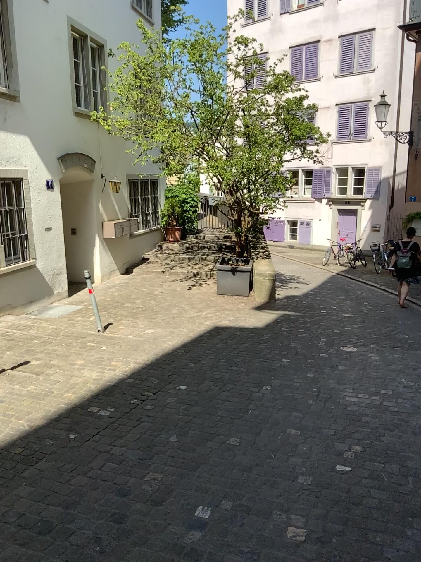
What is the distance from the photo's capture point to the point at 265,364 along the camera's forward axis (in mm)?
4949

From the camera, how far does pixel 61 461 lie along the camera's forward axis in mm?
2945

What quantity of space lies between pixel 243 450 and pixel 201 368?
5.79 feet

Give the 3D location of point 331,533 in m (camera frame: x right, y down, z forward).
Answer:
(0.58, 1.23, 2.27)

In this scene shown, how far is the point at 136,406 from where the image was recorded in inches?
151

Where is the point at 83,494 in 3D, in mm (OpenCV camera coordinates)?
(-711, 1190, 2592)

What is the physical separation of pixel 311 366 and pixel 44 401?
264 cm

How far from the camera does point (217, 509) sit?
96.7 inches

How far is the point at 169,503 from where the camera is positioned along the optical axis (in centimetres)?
251

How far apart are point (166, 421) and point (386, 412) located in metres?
1.74

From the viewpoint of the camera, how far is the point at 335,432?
337 centimetres

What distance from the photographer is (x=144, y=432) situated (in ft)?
11.0

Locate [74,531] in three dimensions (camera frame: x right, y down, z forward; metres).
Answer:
(-0.67, 1.22, 2.27)

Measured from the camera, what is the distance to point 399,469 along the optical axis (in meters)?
2.86

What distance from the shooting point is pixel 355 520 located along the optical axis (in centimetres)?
237
